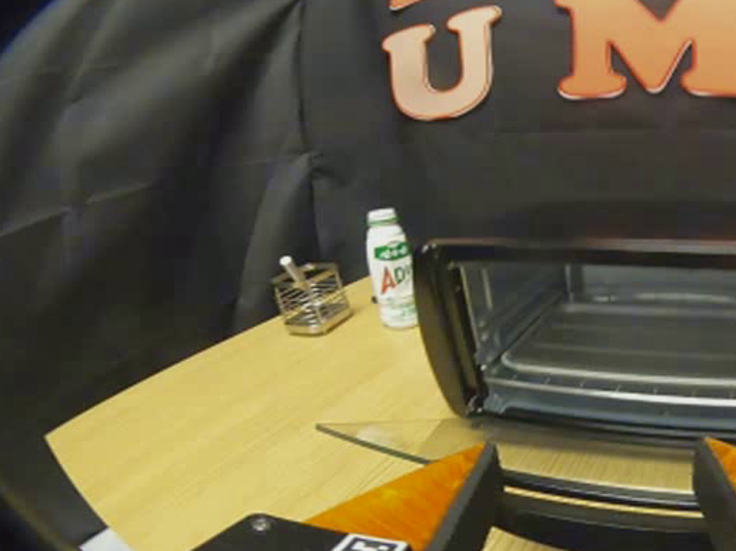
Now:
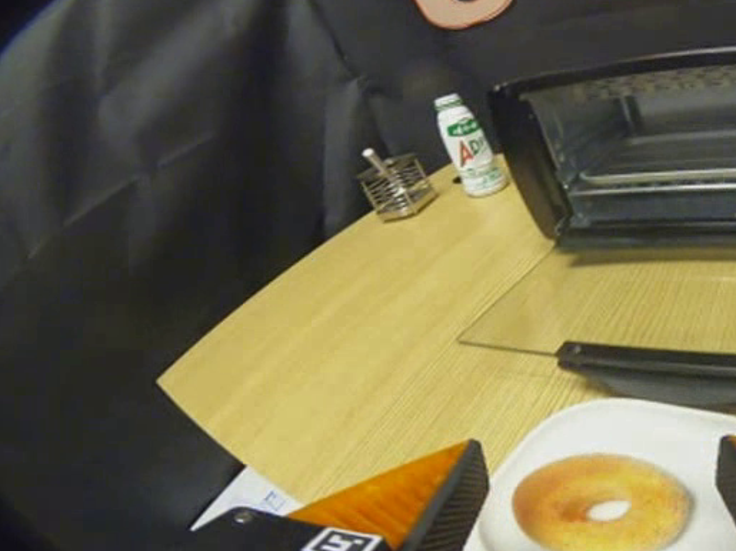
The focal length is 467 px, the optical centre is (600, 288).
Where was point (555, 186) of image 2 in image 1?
[472, 366]
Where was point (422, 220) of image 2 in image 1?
[331, 342]
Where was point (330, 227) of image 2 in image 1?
[239, 318]
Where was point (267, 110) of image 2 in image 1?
[213, 168]
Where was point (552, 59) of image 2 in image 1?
[502, 181]
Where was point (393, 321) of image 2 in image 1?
[281, 465]
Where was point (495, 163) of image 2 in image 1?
[419, 290]
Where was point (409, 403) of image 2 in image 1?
out of view
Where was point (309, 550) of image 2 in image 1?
on the gripper
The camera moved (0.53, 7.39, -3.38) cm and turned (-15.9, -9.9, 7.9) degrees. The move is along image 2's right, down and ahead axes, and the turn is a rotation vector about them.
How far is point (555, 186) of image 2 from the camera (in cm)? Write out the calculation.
Same point in image 1: (472, 366)
Lens distortion: too large to triangulate
Depth by eye ≈ 38.7 cm
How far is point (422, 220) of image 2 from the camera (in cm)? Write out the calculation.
Same point in image 1: (331, 342)
Lens distortion: too large to triangulate
Depth by eye ≈ 66.4 cm
